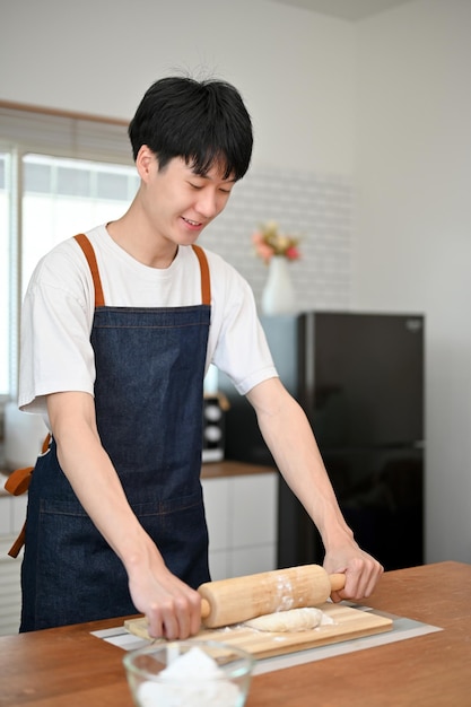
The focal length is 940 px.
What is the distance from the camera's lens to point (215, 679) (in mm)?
1029

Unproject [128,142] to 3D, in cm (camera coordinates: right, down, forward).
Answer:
(-50, -97, 434)

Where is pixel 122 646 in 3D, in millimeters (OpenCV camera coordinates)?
(-173, 449, 1440)

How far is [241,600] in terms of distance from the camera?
148cm

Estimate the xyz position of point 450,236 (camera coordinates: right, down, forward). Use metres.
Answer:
(1.04, -0.57, 4.56)

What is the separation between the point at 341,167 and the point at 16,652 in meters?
4.07

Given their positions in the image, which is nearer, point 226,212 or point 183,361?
point 183,361

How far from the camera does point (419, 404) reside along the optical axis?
4.37 meters

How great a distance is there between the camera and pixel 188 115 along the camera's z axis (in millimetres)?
1780

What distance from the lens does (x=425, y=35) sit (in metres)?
4.72

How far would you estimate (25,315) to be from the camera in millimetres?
1817

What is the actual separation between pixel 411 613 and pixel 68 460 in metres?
0.67

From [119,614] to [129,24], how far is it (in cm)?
321

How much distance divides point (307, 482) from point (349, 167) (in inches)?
137

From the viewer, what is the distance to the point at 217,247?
4605 millimetres

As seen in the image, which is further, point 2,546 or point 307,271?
point 307,271

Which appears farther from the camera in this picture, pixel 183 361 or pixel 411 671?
pixel 183 361

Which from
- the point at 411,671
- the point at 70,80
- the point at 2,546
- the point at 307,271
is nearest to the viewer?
the point at 411,671

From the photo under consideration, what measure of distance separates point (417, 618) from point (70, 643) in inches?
24.1

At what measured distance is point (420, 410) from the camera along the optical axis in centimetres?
438

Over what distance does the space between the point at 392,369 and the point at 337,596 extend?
266 cm

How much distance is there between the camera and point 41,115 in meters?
4.12

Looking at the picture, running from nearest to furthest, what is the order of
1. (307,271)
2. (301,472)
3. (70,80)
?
1. (301,472)
2. (70,80)
3. (307,271)
